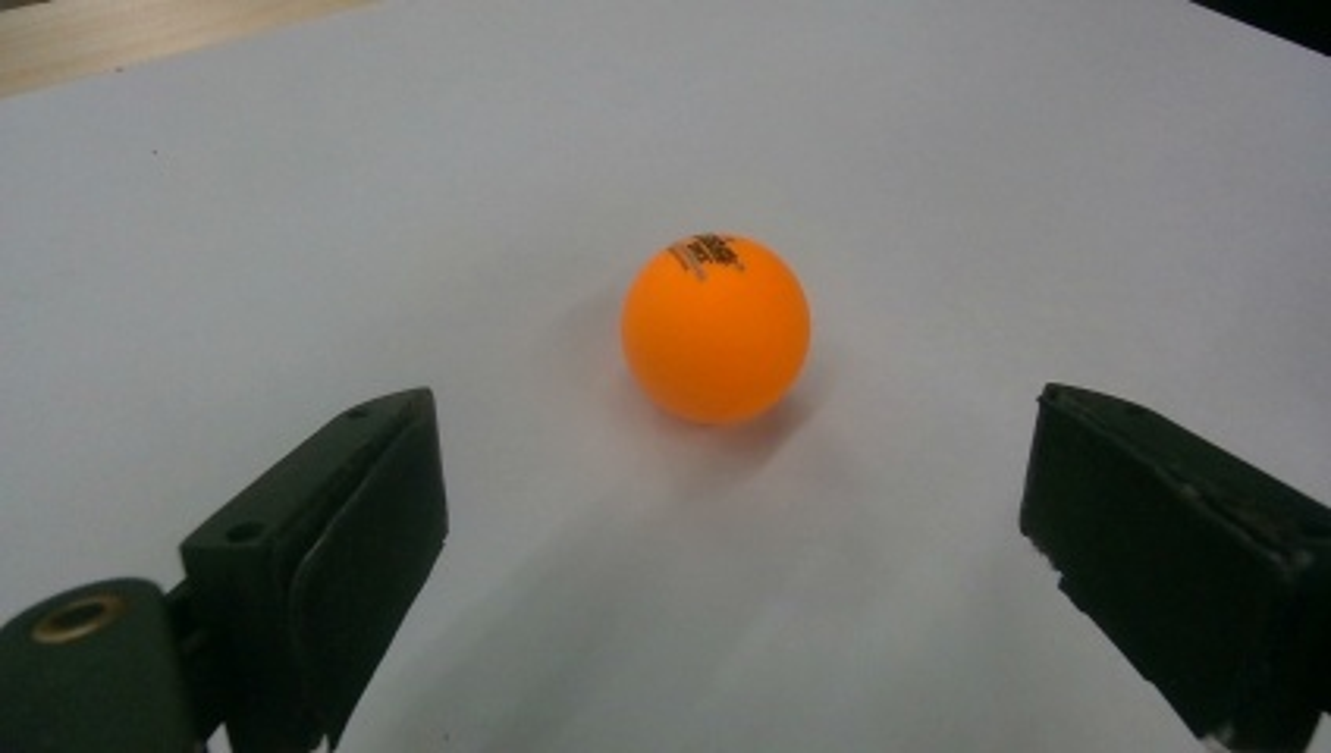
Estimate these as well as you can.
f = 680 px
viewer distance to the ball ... 5 inches
